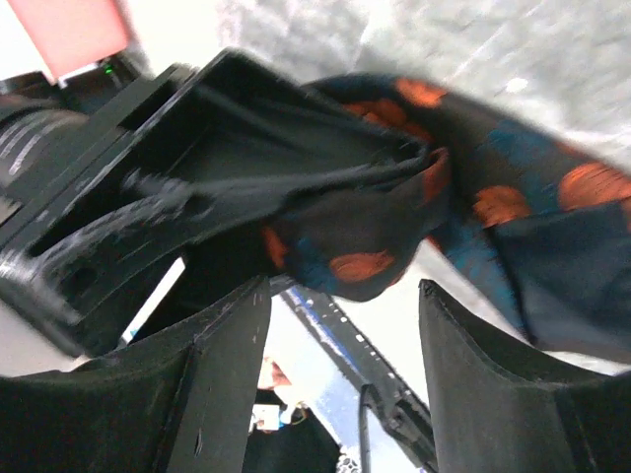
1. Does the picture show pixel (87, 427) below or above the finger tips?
below
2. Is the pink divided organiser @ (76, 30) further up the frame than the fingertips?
yes
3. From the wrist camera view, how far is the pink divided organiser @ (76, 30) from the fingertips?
16.4 inches
